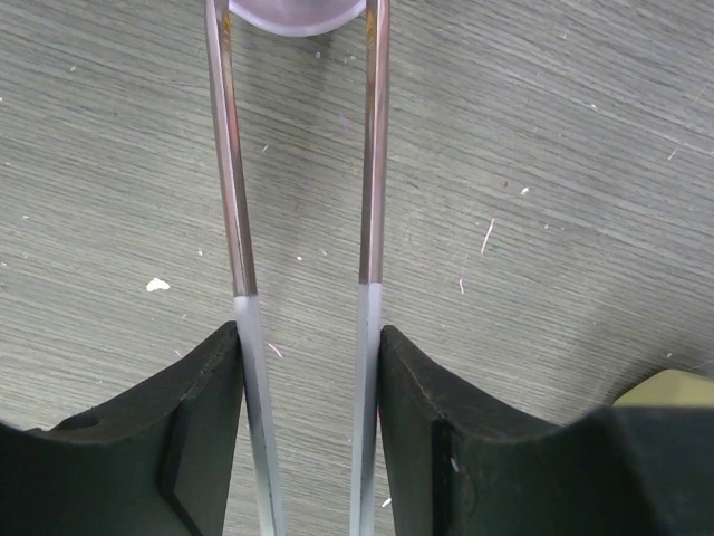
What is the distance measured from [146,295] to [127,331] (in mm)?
23

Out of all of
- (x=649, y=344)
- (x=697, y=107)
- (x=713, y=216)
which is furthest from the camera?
(x=649, y=344)

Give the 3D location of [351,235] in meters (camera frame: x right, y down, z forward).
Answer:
(-0.003, -0.015, 0.218)

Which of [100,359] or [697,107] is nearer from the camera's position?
[697,107]

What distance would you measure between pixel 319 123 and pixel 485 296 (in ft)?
0.37

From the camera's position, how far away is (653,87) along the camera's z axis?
20.4cm

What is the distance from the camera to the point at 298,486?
277 mm

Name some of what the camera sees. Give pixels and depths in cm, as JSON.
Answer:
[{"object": "yellowish mug", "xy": [697, 389], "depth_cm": 23.7}]

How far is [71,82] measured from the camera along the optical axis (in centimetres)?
18.1

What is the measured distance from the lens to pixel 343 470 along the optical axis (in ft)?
0.90

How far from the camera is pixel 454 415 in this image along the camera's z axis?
77 millimetres

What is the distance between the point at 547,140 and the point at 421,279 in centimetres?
8.0

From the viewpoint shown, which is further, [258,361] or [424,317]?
[424,317]

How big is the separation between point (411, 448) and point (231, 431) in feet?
0.17

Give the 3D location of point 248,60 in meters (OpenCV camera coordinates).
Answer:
(-0.042, -0.080, 0.185)

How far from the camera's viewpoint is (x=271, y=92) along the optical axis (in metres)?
0.19

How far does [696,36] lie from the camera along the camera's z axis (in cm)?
19.8

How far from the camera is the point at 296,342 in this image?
238mm
